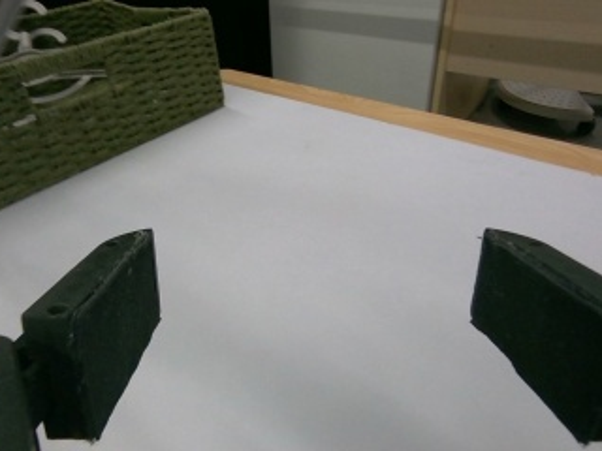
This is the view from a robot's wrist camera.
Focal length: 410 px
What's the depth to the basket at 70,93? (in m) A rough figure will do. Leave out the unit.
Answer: 0.41
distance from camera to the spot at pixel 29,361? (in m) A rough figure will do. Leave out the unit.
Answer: 0.06
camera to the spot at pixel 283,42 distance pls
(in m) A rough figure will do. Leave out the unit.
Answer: 1.70
